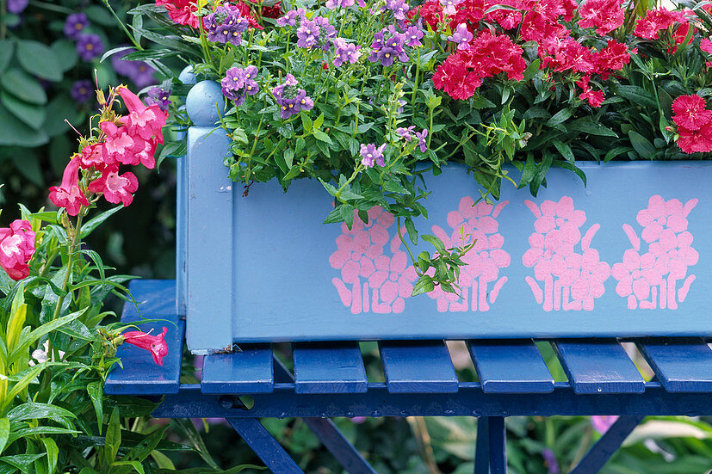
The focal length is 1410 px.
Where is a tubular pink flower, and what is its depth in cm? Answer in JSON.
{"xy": [69, 191], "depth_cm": 125.4}
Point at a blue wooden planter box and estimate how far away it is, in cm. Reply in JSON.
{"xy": [513, 259], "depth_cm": 128.9}
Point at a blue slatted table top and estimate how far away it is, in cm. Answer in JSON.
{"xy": [498, 366], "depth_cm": 124.3}
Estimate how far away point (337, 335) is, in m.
1.275
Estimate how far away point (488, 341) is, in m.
1.315
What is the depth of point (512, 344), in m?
1.308
